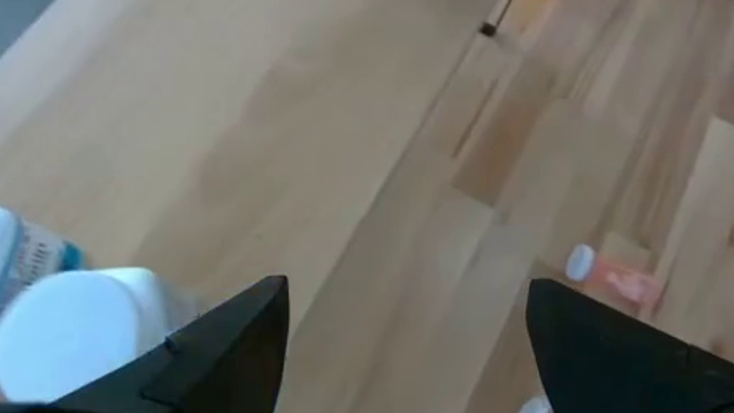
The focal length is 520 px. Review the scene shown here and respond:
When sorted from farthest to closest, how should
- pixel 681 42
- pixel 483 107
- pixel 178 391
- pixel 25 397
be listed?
pixel 681 42, pixel 483 107, pixel 25 397, pixel 178 391

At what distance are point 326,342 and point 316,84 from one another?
0.627ft

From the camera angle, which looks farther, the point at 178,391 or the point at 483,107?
the point at 483,107

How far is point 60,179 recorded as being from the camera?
242 mm

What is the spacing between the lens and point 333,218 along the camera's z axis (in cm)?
24.5

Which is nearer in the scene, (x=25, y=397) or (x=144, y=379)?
(x=144, y=379)

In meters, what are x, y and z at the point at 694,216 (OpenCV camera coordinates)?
(0.266, 0.008, 0.418)

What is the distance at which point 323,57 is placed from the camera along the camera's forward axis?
271 mm

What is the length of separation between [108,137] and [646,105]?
418 millimetres

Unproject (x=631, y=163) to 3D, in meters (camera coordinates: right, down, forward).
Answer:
(0.219, -0.035, 0.429)

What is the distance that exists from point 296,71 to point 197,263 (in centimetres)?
10.8

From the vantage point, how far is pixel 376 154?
257mm

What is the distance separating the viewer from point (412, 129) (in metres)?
0.26

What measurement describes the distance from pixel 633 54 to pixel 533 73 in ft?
0.32

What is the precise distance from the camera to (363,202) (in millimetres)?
249

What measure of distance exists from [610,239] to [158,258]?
334 millimetres

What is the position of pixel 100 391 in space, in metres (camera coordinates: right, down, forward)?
(-0.031, 0.021, 0.060)

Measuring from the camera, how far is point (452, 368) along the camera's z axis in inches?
14.64

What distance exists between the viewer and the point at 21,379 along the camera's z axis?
0.461 feet

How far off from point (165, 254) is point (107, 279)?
0.09 metres

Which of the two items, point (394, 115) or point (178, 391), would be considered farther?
point (394, 115)

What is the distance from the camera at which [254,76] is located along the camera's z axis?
0.27 m

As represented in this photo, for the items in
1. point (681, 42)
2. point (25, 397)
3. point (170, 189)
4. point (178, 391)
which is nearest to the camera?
point (178, 391)
